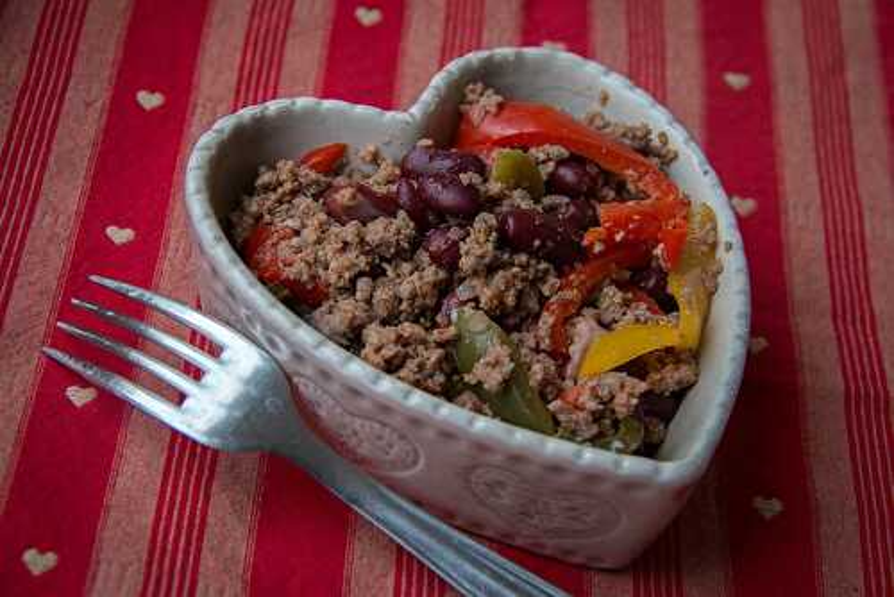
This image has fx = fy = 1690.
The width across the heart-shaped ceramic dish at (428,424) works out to 0.128 m.
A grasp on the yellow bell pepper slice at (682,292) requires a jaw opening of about 0.012 m.
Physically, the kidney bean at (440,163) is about 0.019 m in length.
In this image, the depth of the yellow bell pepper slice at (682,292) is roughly 0.385 m.
